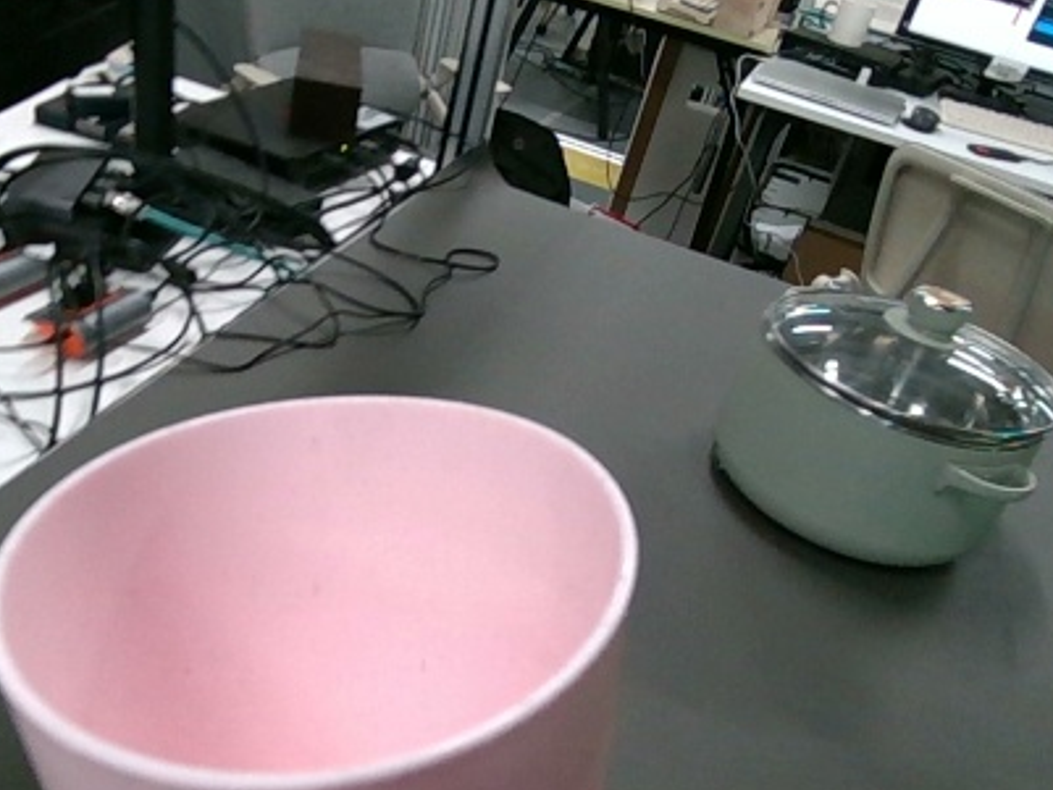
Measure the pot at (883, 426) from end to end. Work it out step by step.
Real size ≈ 23.6 cm
Endpoints: (750, 353), (1033, 490)
Size in pixels = sqrt((1033 - 750)^2 + (490 - 353)^2) = 314 px
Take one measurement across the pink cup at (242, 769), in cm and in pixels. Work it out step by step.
Real size ≈ 5.6 cm
Endpoints: (35, 769), (602, 769)
Size in pixels = 602 - 35 = 567 px
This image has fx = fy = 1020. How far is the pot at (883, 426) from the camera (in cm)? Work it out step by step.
Distance = focal length * real size / size in pixels = 1020 * 23.6 / 314 = 76.7 cm
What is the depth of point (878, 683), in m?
0.725
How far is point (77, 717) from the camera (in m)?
0.119
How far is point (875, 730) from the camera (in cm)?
68.6
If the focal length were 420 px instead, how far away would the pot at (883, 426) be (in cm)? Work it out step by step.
Distance = focal length * real size / size in pixels = 420 * 23.6 / 314 = 31.6 cm
